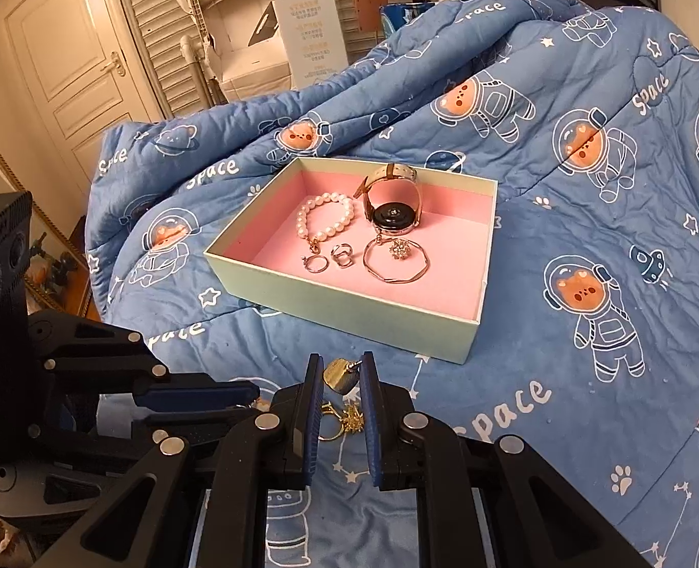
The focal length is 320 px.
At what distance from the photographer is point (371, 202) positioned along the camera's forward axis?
0.306 m

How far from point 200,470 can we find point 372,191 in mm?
277

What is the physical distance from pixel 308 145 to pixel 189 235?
174mm

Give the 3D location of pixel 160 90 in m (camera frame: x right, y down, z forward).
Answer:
(-0.862, -0.888, 1.040)

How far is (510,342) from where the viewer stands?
190 mm

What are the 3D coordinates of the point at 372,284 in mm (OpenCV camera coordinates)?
(18, 0, 243)

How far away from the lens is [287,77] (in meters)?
0.999

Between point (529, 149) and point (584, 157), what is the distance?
6.4 cm

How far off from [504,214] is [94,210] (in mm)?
498

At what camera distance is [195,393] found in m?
0.123

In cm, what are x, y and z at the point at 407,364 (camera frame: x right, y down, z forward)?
(3.8, 5.2, 19.6)

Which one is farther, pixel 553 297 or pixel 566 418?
pixel 553 297

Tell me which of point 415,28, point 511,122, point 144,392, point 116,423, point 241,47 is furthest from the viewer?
point 241,47

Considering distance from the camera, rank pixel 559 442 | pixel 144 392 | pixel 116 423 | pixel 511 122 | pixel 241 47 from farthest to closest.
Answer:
1. pixel 241 47
2. pixel 511 122
3. pixel 116 423
4. pixel 559 442
5. pixel 144 392

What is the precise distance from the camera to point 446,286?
232 mm

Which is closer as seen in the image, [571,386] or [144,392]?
[144,392]

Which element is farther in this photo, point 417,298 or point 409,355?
point 417,298

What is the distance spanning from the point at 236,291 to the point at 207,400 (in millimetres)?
126

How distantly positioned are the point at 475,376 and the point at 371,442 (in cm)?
12.8

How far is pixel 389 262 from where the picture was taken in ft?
0.836

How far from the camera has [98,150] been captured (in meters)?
1.489

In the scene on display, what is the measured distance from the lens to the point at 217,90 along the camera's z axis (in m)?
1.014

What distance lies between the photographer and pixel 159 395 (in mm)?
115
